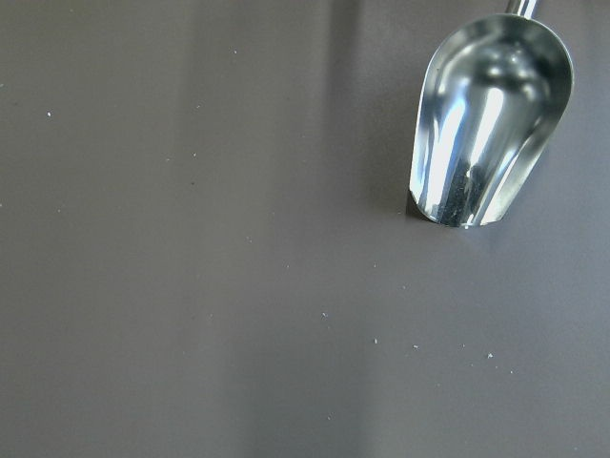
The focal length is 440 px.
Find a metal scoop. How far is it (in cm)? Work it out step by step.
Pixel: (498, 81)
Edge pixels: (425, 215), (533, 20)
Size in pixels = √((533 − 425)² + (215 − 20)²) = 223 px
Physical size ≈ 14.7 cm
Distance = focal length × physical size / size in pixels = 440 × 14.7 / 223 = 29.0 cm
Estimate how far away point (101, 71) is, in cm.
39.2
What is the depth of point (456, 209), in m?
0.32
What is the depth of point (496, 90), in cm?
31.7
